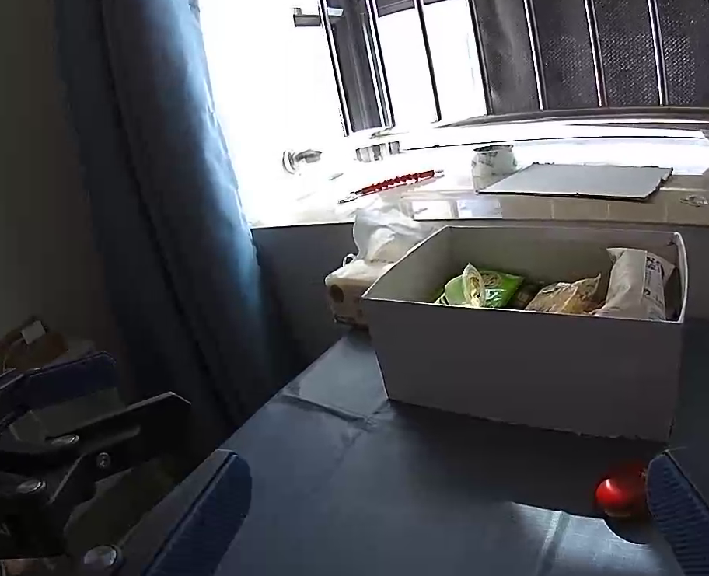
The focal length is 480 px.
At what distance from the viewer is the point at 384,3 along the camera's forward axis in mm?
1030

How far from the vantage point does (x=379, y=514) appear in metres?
0.35

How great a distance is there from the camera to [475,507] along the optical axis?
1.079 feet

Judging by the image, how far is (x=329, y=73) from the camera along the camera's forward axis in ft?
3.67

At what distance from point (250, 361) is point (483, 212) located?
0.47 m

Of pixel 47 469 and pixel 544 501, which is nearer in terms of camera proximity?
pixel 47 469

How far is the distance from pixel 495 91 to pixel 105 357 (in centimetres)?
94.6

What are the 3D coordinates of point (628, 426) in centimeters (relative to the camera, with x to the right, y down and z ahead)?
(22.0, 11.2, 33.1)

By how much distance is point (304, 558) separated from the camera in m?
0.32

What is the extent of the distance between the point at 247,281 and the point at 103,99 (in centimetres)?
41.8

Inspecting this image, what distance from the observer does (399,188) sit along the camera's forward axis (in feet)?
2.89

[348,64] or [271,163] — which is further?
[348,64]

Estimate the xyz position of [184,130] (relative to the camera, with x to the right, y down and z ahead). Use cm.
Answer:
(-27.5, -24.6, 69.7)

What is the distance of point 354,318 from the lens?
0.65m

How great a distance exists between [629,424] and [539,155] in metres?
0.69

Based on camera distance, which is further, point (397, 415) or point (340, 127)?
point (340, 127)

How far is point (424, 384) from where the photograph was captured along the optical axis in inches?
17.71

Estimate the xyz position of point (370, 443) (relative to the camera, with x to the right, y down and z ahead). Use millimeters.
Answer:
(12, 145, 432)

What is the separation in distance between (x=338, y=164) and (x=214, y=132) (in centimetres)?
40.1

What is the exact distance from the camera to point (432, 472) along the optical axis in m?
0.38

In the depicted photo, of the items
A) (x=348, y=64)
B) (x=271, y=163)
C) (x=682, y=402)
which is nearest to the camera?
(x=682, y=402)

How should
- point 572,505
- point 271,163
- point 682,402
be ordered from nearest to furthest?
point 572,505 < point 682,402 < point 271,163

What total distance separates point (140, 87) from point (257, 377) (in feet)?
1.76
